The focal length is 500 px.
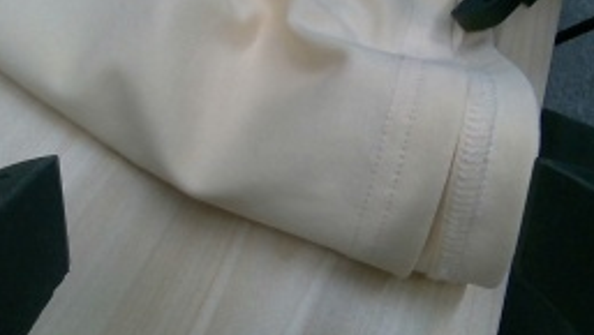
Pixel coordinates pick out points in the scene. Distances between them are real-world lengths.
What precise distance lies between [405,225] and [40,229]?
0.328 feet

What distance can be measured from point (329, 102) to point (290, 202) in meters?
0.03

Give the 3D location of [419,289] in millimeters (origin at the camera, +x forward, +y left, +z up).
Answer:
(164, -38, -38)

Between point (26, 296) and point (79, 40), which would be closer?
point (26, 296)

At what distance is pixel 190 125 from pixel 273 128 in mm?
27

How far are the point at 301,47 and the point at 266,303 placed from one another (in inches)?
3.12

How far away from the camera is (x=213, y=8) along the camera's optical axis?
164 millimetres

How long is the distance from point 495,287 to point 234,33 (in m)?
0.11

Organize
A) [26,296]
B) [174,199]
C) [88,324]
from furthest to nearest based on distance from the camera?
[174,199]
[88,324]
[26,296]

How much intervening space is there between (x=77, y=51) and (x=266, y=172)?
77 mm

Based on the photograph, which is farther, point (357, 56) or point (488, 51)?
point (488, 51)

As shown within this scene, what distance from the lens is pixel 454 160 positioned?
0.14 meters

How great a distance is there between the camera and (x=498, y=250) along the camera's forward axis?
14.9 cm

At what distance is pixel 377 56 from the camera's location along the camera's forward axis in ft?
0.50

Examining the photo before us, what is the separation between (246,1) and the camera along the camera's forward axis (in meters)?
0.17

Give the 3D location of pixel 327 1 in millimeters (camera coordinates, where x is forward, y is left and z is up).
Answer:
(185, -11, 62)

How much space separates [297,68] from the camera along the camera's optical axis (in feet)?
0.51

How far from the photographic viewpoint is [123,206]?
0.16 meters

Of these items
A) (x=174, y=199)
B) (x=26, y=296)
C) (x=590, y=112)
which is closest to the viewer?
(x=26, y=296)

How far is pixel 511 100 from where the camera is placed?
0.477ft

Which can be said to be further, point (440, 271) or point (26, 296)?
point (440, 271)

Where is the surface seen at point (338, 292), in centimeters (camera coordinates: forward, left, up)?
(15.8, -1.2, -3.8)

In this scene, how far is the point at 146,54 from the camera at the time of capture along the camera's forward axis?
6.23 inches
